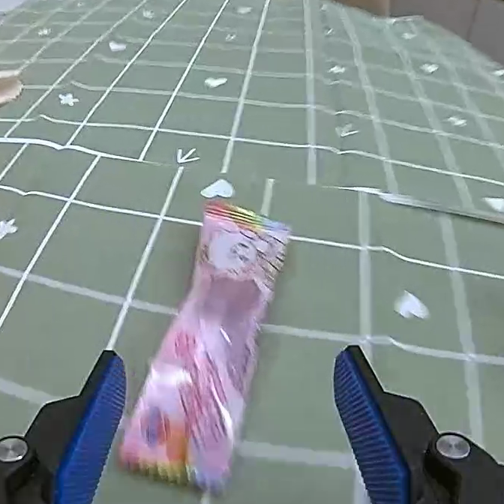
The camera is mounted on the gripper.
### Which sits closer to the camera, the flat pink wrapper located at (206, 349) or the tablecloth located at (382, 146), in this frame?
The flat pink wrapper.

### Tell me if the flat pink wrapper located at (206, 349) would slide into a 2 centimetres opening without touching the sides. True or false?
False.

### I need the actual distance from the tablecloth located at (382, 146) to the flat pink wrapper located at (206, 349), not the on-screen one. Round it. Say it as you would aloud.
Nineteen centimetres.

